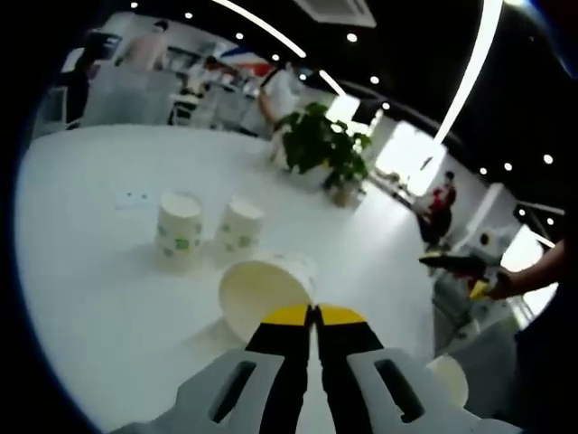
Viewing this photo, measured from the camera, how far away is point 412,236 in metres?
0.896

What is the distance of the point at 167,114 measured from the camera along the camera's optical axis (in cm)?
162.9

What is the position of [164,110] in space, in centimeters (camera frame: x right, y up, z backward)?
(-180.5, 138.8, -157.7)

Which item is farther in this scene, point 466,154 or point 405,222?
point 466,154

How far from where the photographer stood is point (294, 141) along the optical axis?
2.014ft

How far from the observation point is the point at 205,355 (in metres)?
0.134

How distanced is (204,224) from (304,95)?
601.7 cm

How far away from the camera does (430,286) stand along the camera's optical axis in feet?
1.652

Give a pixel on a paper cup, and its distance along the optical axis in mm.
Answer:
[261, 294], 115 mm

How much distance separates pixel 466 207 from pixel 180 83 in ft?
24.337

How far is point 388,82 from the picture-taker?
10.632 ft

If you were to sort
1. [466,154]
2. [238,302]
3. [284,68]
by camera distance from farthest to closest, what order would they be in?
1. [466,154]
2. [284,68]
3. [238,302]

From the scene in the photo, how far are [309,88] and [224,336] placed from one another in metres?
6.285

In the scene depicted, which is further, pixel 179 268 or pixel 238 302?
pixel 179 268

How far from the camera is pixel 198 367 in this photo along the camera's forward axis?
0.119m

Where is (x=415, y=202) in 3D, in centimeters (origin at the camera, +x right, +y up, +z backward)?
(181.9, 34.6, -293.7)

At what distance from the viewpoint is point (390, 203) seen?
1.386m

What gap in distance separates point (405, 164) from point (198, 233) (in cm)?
532.2
